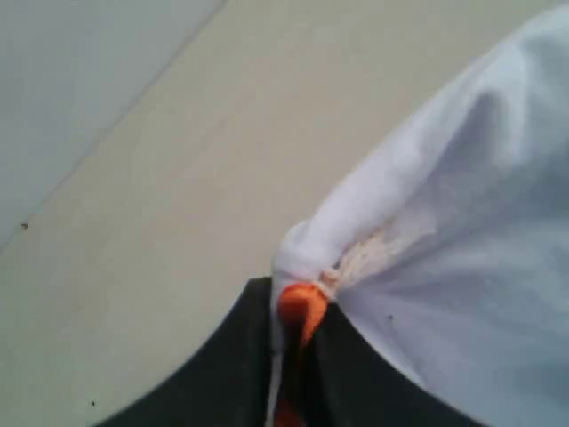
[request] How long is a straight line from the fingertips to the orange neck tag at pixel (x=300, y=307)? Give it in millimeters.
[reply] 29 millimeters.
